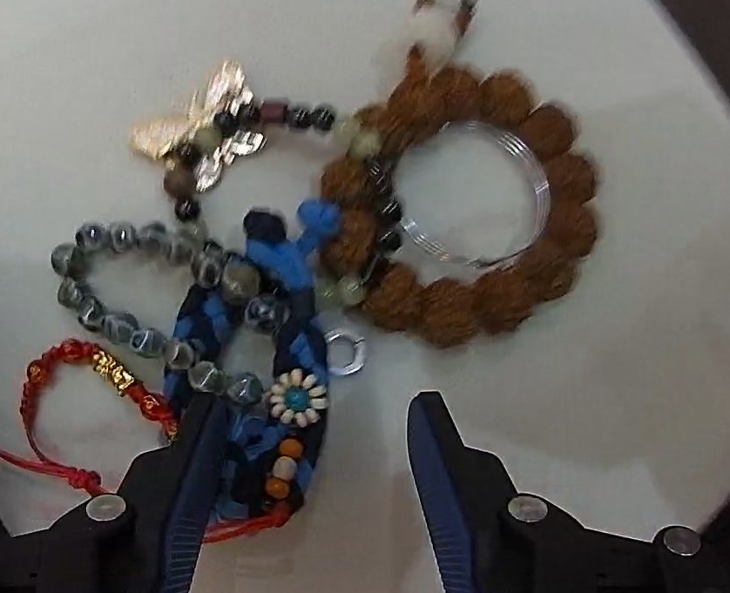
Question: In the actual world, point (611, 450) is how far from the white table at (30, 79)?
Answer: 23.2 centimetres

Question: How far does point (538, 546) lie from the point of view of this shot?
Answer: 7.1 centimetres

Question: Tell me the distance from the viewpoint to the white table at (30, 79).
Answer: 14.5 centimetres

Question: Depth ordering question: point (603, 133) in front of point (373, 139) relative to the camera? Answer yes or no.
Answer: No

